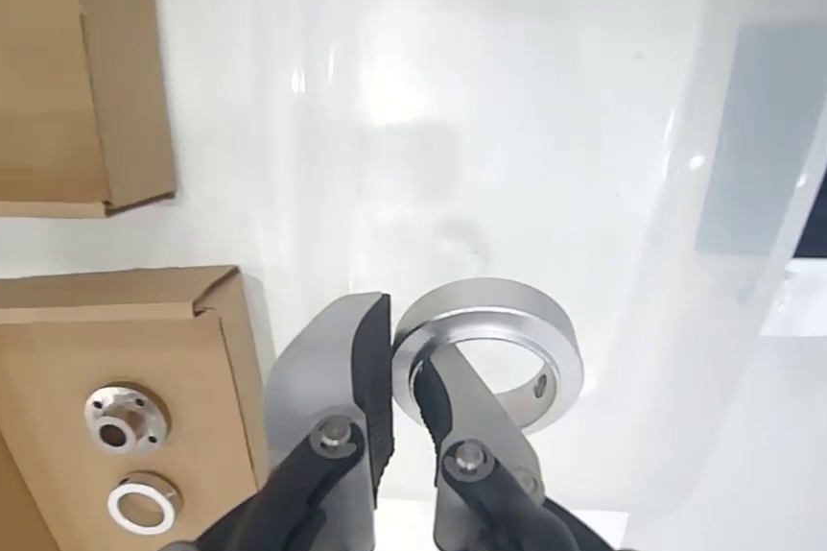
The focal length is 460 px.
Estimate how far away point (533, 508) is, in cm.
8.0
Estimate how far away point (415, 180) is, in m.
0.253
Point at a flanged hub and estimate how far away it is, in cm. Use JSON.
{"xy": [126, 419], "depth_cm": 29.6}
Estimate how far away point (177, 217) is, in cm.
26.2
